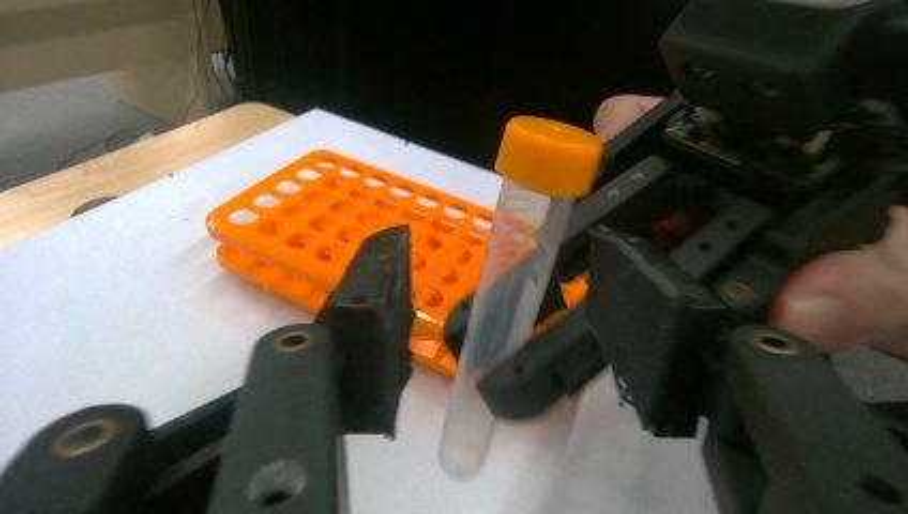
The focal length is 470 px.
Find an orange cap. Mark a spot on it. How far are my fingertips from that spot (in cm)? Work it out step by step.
Where the fingertips would meet: pixel (495, 265), depth ≈ 11.2 cm
Orange cap: pixel (549, 153), depth ≈ 9.5 cm
Ahead = object depth - fingertip depth = 9.5 - 11.2 = -1.7 cm
Right of the fingertips ≈ 1.0 cm
Down from the fingertips ≈ -2.3 cm
Total distance = √(ahead² + right² + down²) = √((-1.7)² + 1.0² + (-2.3)²) = 3.0 cm
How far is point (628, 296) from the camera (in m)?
0.08
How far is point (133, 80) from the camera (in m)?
1.77
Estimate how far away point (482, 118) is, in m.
1.12
